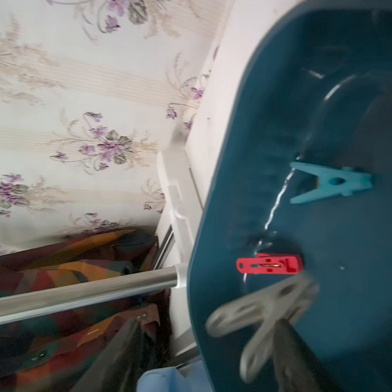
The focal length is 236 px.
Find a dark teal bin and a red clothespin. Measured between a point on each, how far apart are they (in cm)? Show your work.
Dark teal bin: at (230, 172), depth ≈ 18.8 cm
Red clothespin: at (268, 263), depth ≈ 19.7 cm
Gap in the image plane ≈ 7.7 cm
Depth gap = 19.7 - 18.8 = 0.9 cm
Straight-line distance = sqrt(gap in the image plane^2 + depth gap^2) = sqrt(7.7^2 + 0.9^2) = 7.8 cm
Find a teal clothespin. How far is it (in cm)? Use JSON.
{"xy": [332, 182], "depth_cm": 15.0}
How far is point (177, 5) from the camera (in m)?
0.295
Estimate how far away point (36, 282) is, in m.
0.448
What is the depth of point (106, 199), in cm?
50.4
